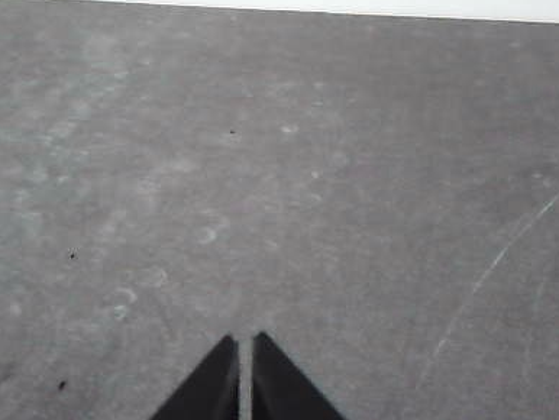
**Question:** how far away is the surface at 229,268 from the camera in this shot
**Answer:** around 13 inches

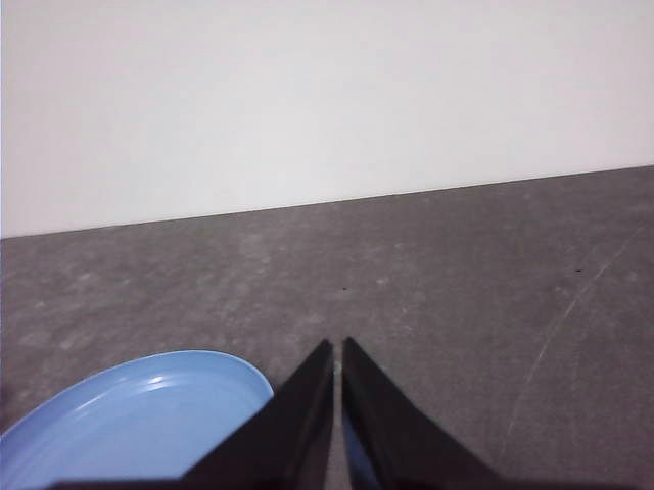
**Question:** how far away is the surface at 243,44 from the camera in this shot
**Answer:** around 26 inches

